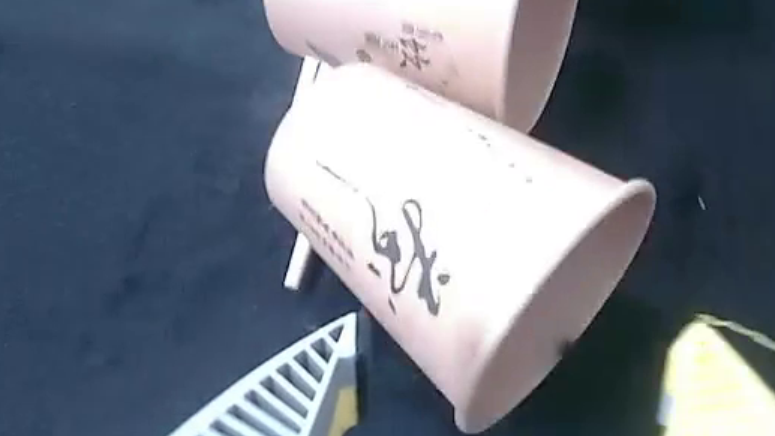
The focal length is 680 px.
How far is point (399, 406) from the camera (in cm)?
20.5
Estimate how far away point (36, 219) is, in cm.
26.1
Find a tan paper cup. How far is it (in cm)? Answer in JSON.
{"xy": [483, 243], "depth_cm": 14.2}
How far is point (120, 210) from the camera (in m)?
0.255
